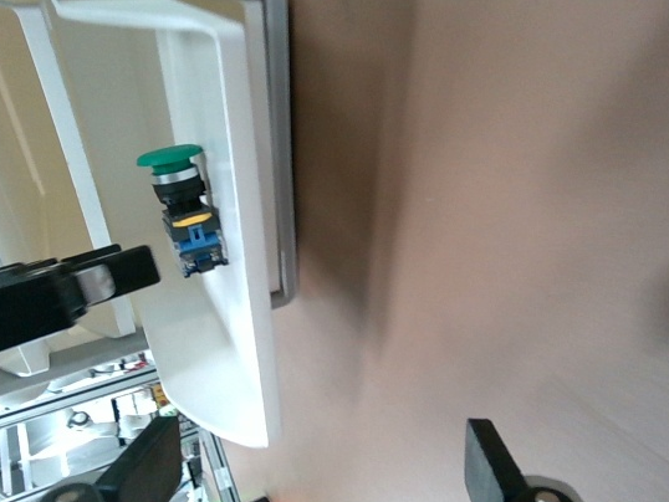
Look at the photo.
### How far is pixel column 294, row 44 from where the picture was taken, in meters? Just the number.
0.351

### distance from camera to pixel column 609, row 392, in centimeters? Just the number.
17.3

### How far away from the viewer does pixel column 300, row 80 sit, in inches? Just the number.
14.0

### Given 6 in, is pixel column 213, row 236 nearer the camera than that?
No.

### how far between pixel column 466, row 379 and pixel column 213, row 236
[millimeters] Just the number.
196

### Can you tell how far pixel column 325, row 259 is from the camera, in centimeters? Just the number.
39.1

